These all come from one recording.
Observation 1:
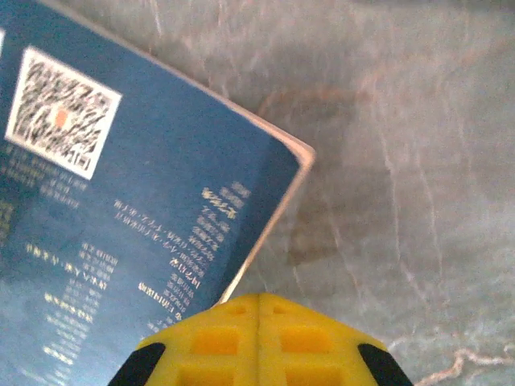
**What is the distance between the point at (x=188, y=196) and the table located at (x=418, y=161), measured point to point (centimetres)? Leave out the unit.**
6.2

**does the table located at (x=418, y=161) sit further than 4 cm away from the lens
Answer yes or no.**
Yes

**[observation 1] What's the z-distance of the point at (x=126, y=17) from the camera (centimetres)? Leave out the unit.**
8.0

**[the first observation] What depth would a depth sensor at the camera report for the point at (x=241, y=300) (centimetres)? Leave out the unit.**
8.4

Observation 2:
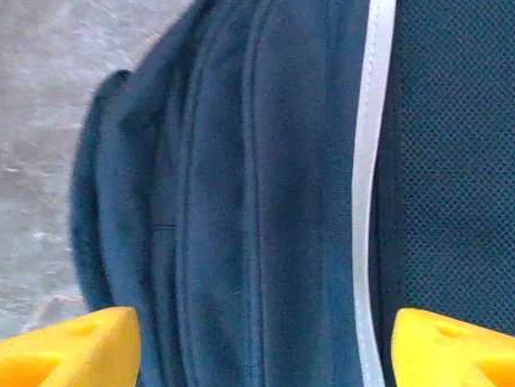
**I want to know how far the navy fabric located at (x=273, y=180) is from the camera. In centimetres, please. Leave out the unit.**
17.2

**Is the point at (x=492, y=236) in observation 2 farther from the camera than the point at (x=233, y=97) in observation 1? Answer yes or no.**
Yes

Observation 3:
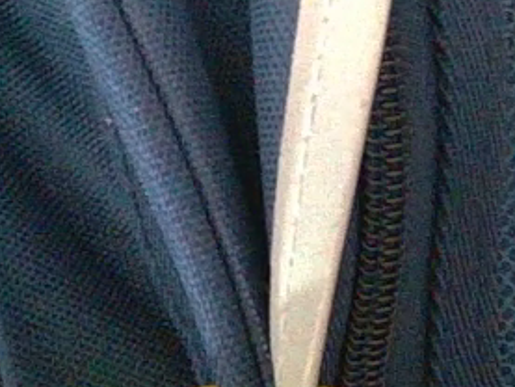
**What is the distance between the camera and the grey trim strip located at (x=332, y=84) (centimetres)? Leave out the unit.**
6.9

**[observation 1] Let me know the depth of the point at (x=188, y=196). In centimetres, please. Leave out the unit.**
8.7

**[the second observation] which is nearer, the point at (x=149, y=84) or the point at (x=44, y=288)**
point at (x=149, y=84)

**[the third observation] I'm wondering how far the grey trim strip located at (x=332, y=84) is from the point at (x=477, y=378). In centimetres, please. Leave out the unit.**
5.6

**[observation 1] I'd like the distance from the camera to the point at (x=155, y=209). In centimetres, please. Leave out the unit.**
8.9

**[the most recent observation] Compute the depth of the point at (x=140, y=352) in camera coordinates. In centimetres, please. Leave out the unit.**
11.2

